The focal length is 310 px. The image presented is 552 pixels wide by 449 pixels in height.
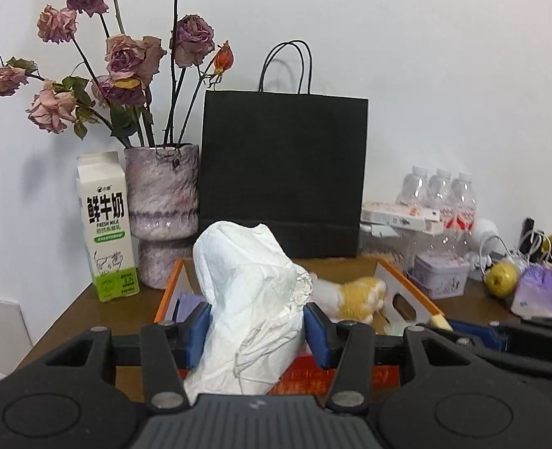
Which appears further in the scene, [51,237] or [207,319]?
[51,237]

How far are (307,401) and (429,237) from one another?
59.5 centimetres

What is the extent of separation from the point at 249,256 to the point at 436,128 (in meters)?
0.578

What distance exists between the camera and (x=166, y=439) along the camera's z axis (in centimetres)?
4.3

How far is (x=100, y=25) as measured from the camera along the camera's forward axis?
17.99 inches

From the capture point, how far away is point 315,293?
0.435 meters

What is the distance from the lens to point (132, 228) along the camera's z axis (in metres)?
0.452

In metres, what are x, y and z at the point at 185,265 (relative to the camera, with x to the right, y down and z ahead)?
(-0.137, 0.062, 0.453)

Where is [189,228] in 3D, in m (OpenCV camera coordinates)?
(-0.136, 0.006, 0.476)

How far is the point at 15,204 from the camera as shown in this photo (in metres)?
0.540

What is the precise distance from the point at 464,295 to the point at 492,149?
348mm

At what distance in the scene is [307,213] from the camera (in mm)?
476

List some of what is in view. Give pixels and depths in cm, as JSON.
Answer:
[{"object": "crumpled white tissue wad", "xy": [249, 302], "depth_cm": 13.4}, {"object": "open orange cardboard box", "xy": [167, 289], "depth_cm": 35.3}, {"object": "milk carton", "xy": [106, 227], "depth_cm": 41.6}]

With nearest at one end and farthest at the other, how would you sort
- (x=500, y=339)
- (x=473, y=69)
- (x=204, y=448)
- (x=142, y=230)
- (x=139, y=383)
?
(x=204, y=448), (x=500, y=339), (x=139, y=383), (x=142, y=230), (x=473, y=69)

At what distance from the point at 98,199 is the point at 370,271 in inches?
17.62

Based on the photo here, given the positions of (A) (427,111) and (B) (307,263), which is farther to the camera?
(A) (427,111)

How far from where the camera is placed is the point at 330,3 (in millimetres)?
482

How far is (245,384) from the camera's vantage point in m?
0.112
